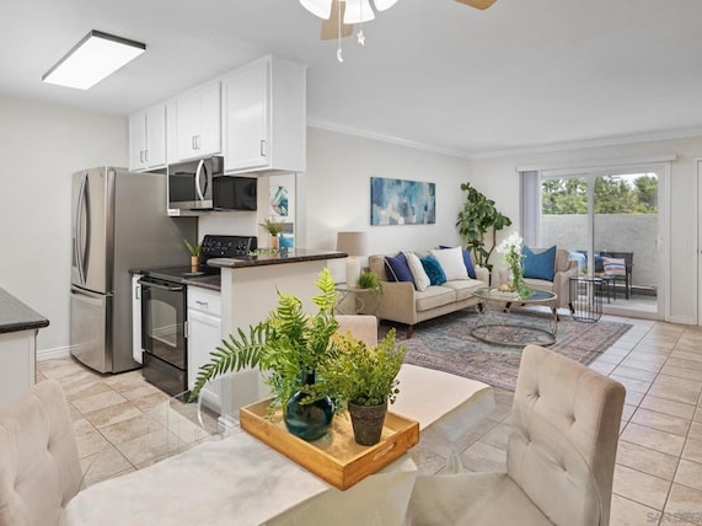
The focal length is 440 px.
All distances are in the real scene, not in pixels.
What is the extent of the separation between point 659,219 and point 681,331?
1517mm

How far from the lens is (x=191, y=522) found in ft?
2.78

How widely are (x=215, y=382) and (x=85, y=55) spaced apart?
2344 millimetres

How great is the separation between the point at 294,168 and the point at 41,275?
2769 mm

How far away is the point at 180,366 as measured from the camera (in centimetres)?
322

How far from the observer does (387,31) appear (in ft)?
8.61

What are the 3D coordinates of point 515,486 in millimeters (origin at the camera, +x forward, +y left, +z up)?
(1328, -493, -667)

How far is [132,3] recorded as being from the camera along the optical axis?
7.36 feet

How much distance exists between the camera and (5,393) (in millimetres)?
1692

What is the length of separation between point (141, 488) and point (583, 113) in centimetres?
518

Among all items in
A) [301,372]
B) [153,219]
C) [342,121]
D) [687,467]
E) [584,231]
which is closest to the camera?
[301,372]

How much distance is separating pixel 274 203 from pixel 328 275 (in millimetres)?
3443

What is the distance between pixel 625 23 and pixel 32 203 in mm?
4765

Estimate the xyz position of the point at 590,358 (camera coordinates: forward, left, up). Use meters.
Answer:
(4.27, -2.30, -0.92)

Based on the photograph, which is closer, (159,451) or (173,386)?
(159,451)

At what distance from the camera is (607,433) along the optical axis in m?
1.15

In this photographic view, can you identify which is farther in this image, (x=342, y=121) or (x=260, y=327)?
(x=342, y=121)

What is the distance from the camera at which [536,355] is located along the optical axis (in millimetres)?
1430

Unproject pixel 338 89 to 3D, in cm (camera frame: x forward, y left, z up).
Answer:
(378, 11, 149)

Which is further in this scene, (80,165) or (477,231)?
(477,231)

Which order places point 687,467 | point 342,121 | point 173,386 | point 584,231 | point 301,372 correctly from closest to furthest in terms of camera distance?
point 301,372, point 687,467, point 173,386, point 342,121, point 584,231

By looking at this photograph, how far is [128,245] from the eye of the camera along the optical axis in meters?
3.74

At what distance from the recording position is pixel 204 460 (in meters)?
1.08
